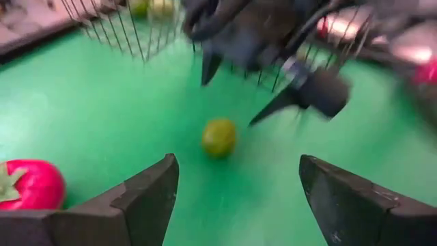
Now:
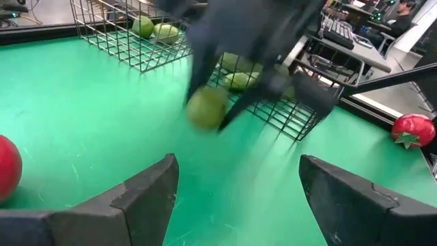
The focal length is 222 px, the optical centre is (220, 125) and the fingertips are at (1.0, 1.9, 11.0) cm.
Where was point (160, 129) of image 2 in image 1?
[170, 119]
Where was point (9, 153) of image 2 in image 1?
[52, 173]
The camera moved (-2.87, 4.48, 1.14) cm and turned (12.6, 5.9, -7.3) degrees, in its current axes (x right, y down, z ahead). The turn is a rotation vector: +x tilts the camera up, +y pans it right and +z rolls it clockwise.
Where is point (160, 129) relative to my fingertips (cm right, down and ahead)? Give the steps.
Match in image 1: (170, 119)
Lens distortion: small
Corrected for the turn = (170, 119) rotated by (-12.6, -5.9, 7.3) degrees = (142, 161)
Disparity in y = 161 - 129 = 32 px
Pixels from centre = 161 - 125 = 36 px
Depth = (focal length * move down - pixels from centre * move ahead) / disparity = (222 * 4.48 - 36 * 1.14) / 32 = (994.56 - 41.04) / 32 = 953.52 / 32 = 29.8 cm
Right of the camera = (x - centre x) * depth / focal length = (160 - 220) * 29.8 / 222 = -8.1 cm
Down from the camera = (y - centre y) * depth / focal length = (129 - 125) * 29.8 / 222 = 0.5 cm
Offset = (right, down, depth) - fingertips = (-8.1, 0.5, 29.8) - (1.0, 1.9, 11.0) = (-9.1, -1.4, 18.8) cm
Is that point where the fingertips would close? no
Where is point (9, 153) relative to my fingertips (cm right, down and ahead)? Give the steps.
Match in image 1: (52, 173)
Lens distortion: small
Corrected for the turn = (52, 173) rotated by (-12.6, -5.9, 7.3) degrees = (-10, 207)
Disparity in y = 207 - 153 = 54 px
Pixels from centre = 207 - 125 = 82 px
Depth = (focal length * move down - pixels from centre * move ahead) / disparity = (222 * 4.48 - 82 * 1.14) / 54 = (994.56 - 93.48) / 54 = 901.08 / 54 = 16.7 cm
Right of the camera ≈ -16.1 cm
Down from the camera ≈ 2.1 cm
Offset = (right, down, depth) - fingertips = (-16.1, 2.1, 16.7) - (1.0, 1.9, 11.0) = (-17.1, 0.2, 5.7) cm
Is that point where the fingertips would close? no
